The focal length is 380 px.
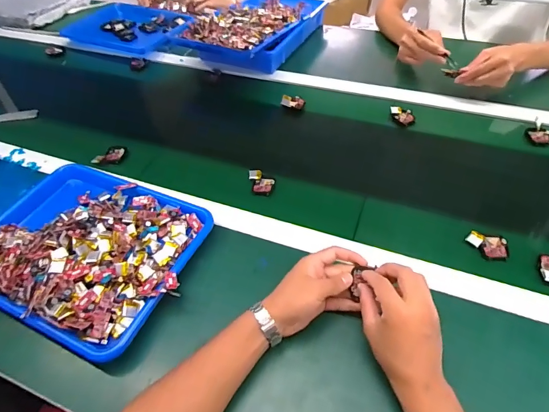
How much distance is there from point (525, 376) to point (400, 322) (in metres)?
0.22

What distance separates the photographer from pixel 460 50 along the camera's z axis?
1.00 metres

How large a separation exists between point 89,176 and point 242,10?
2.012ft

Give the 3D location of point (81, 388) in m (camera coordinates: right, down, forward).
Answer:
(-0.358, 0.339, 0.738)

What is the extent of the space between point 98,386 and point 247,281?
1.343 ft

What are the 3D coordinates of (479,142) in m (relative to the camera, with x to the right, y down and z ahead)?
(0.413, -0.129, 0.746)

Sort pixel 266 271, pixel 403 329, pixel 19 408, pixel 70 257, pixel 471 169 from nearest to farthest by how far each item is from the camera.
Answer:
pixel 403 329 → pixel 70 257 → pixel 266 271 → pixel 19 408 → pixel 471 169

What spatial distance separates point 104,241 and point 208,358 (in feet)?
0.83

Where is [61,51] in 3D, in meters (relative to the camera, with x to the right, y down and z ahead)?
(-0.585, -0.427, 1.032)

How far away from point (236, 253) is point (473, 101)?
1.867 feet

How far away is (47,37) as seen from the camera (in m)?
1.02

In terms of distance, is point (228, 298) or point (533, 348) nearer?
point (533, 348)

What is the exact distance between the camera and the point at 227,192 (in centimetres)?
67.4

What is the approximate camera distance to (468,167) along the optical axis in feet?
2.52

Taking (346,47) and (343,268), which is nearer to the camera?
(343,268)

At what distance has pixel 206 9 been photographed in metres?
1.09

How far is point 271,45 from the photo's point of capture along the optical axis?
2.754 feet

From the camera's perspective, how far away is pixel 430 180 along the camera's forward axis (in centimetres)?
80.2

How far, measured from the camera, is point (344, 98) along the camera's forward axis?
0.80 m

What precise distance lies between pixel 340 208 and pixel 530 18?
2.415ft

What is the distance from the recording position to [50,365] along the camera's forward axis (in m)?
0.69

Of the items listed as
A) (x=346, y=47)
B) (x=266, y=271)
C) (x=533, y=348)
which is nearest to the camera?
(x=533, y=348)

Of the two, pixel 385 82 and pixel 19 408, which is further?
pixel 385 82
